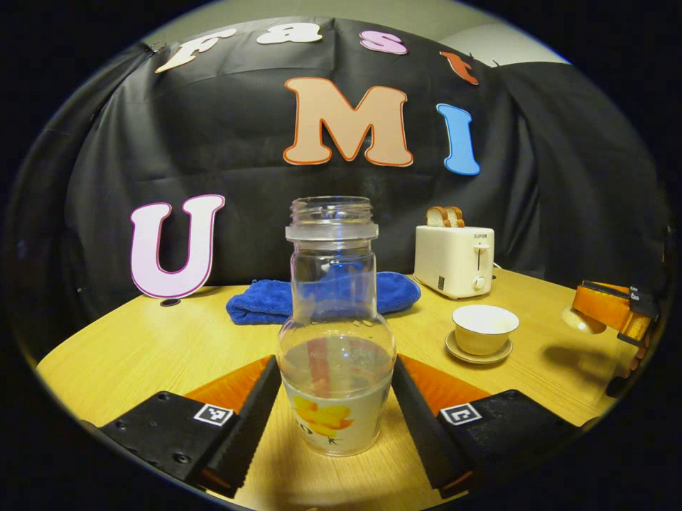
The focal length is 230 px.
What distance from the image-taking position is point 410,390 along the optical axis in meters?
0.09

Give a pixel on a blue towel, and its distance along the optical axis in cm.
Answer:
[266, 301], 34.8 cm

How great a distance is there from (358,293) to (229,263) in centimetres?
52.5

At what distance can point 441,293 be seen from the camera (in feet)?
1.49

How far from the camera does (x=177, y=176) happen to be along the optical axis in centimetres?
44.6

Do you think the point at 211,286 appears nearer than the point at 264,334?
No

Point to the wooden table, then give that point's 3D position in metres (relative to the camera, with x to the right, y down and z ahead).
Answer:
(166, 354), at (-0.234, 0.150, 0.209)

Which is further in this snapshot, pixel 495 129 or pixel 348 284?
pixel 495 129

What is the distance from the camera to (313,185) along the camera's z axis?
1.727ft

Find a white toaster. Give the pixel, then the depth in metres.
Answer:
[454,259], 0.399 metres

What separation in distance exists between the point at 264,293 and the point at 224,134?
0.46 metres

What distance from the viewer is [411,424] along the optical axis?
0.08m

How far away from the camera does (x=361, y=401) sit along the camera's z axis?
3.45 inches

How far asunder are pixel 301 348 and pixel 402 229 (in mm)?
538

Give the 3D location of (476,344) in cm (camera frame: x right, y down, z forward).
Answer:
(14.3, 10.5, 19.1)

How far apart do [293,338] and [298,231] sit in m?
0.06

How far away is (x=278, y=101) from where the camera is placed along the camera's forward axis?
0.45 m

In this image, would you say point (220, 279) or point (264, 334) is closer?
point (264, 334)

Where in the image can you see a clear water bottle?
(337, 354)

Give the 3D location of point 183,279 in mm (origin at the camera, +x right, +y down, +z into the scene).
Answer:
(-370, 61, 440)

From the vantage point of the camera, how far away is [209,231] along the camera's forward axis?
47.9cm

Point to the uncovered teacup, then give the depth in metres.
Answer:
[484,327], 0.206 metres
